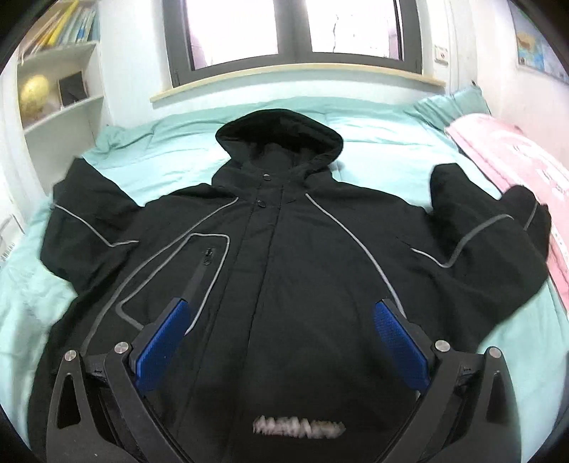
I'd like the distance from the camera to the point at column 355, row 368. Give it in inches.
Roughly 5.9 inches.
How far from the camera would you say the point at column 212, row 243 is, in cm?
Approximately 28.0 centimeters.
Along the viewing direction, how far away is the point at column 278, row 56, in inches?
Approximately 29.1 inches.
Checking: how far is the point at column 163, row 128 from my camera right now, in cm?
Looks like 75.9 centimeters.
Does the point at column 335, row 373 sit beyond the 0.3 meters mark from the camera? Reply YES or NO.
NO
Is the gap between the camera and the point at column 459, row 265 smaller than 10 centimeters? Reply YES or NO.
NO
